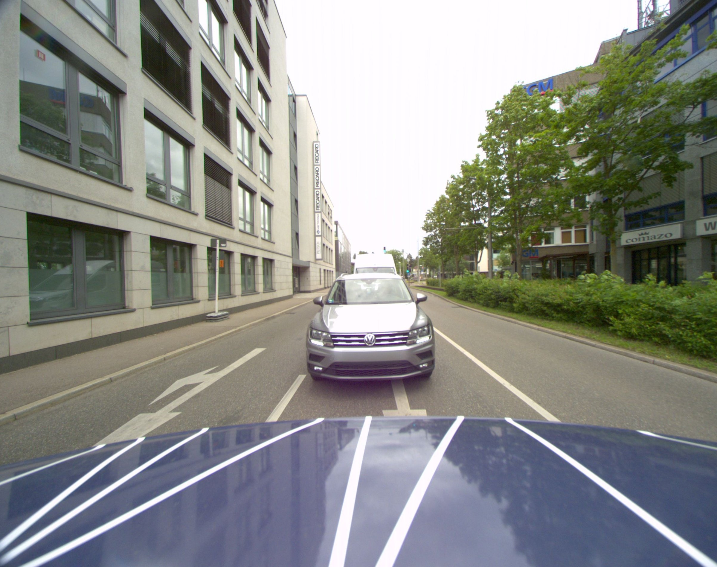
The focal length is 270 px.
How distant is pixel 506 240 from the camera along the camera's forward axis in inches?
844

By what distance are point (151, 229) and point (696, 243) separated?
72.6 ft

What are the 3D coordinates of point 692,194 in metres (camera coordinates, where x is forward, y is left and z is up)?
(12.17, -15.79, 4.18)

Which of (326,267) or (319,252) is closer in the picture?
(319,252)

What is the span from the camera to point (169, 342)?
757 centimetres

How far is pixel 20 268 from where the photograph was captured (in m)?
5.03

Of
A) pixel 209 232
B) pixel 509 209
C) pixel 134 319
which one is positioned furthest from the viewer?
pixel 509 209

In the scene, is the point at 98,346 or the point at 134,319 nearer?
the point at 98,346

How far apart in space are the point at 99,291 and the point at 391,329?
726 cm

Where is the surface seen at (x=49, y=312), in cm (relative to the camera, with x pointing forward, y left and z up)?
(565, 610, -56)

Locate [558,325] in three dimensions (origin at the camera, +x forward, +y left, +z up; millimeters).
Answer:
(7782, -5914, -1230)

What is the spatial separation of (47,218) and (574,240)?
34.4 m

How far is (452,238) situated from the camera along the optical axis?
33.1 m

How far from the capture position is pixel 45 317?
5.59 m

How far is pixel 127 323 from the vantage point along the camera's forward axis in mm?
7109

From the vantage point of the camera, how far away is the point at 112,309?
23.2 ft

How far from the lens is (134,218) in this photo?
7408 mm

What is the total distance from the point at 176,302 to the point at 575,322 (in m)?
12.2

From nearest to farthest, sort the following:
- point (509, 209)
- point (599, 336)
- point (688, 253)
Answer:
1. point (599, 336)
2. point (688, 253)
3. point (509, 209)

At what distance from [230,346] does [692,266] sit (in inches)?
789

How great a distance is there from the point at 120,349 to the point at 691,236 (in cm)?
2261

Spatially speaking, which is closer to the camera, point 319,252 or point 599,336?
point 599,336

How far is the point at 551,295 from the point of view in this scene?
8330 mm
